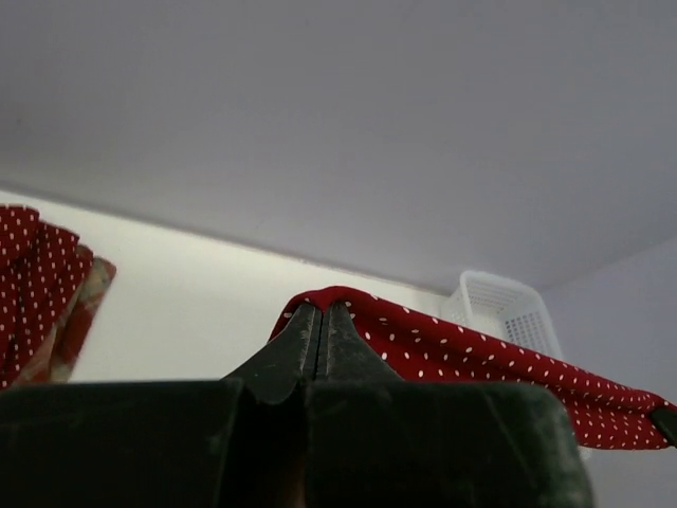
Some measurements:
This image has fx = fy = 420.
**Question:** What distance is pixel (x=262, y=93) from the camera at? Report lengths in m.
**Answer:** The z-distance from the camera to pixel (x=262, y=93) is 0.421 meters.

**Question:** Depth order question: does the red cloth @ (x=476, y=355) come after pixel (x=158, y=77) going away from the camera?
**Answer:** no

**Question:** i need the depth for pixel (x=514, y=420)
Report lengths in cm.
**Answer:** Relative to the camera, pixel (x=514, y=420) sits at a depth of 3.2 centimeters.

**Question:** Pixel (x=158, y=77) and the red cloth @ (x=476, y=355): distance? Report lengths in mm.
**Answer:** The vector from pixel (x=158, y=77) to the red cloth @ (x=476, y=355) has a length of 380 millimeters.

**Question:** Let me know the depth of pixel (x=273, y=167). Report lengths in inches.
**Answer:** Along the camera's viewing axis, pixel (x=273, y=167) is 20.6 inches out.

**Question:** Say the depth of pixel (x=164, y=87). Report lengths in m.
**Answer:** Pixel (x=164, y=87) is at a depth of 0.408 meters.

